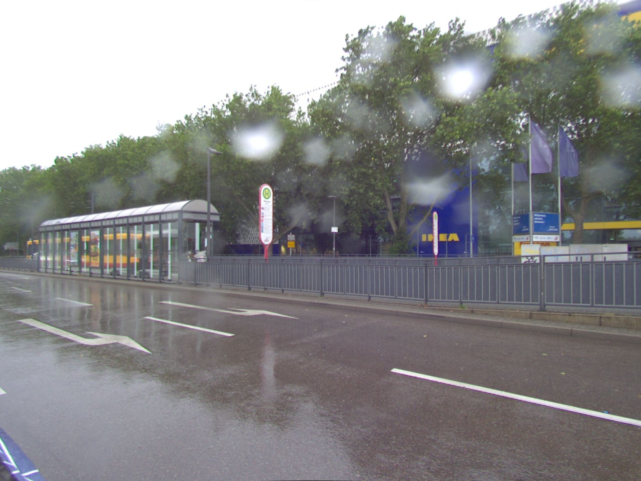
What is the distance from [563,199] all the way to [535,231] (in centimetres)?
654

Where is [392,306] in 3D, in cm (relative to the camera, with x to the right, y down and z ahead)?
(153, 135, 849)

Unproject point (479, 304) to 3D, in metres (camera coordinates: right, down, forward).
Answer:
(3.09, 1.21, 7.81)

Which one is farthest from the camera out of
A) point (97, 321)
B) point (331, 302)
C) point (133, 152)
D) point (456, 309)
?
point (133, 152)

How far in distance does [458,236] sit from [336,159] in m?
33.4

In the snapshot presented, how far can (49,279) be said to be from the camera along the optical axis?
2161cm

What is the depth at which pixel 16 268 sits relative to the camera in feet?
92.6

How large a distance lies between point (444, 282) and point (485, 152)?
22.8 m

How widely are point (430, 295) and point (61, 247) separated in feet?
72.6

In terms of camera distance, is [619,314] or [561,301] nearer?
[619,314]

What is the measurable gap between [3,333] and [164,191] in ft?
165

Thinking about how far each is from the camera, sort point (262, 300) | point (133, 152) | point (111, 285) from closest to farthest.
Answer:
1. point (262, 300)
2. point (111, 285)
3. point (133, 152)

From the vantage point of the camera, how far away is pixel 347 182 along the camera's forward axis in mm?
32514

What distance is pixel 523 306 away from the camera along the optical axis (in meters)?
7.34

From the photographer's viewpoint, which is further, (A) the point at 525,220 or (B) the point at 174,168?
(B) the point at 174,168

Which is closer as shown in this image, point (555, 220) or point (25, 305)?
point (25, 305)

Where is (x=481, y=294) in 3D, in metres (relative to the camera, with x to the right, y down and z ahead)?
(3.04, 1.00, 7.60)

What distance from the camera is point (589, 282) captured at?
6.60 meters

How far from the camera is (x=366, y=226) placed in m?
53.5

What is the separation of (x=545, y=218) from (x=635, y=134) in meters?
7.53

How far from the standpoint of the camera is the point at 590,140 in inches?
1176

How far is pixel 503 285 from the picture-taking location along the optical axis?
7.35m

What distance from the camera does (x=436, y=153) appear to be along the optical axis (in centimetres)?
2708
